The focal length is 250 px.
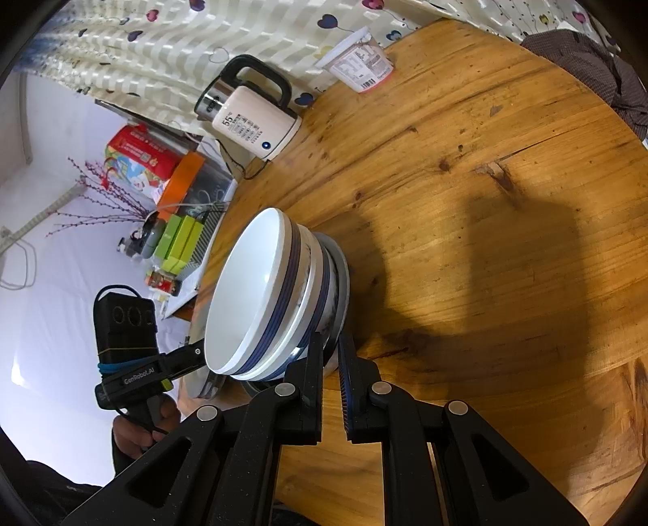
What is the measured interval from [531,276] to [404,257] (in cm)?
8.8

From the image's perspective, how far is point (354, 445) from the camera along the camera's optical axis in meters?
0.131

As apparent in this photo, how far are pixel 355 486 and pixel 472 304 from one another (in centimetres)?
13.3

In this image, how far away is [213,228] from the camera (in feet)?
2.401

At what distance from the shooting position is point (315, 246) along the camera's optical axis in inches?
5.34

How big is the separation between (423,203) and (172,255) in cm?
73.6

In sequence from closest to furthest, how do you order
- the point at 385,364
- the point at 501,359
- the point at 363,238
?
1. the point at 501,359
2. the point at 385,364
3. the point at 363,238

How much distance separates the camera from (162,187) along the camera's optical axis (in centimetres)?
70.8

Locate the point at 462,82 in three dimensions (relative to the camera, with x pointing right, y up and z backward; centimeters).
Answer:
(14.8, 20.5, -17.4)

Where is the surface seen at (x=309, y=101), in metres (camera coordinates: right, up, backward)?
(-0.037, 0.462, -0.546)

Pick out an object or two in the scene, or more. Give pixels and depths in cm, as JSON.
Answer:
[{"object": "kettle", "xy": [255, 121], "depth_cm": 45.8}]

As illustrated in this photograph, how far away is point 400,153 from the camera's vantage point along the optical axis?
20.7 centimetres

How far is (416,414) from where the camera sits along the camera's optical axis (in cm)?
6.1

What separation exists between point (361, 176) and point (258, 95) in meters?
0.405

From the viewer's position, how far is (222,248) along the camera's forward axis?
54.1 centimetres

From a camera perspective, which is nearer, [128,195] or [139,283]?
[128,195]

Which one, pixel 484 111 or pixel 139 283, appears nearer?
pixel 484 111

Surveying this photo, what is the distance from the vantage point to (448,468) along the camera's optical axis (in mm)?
48
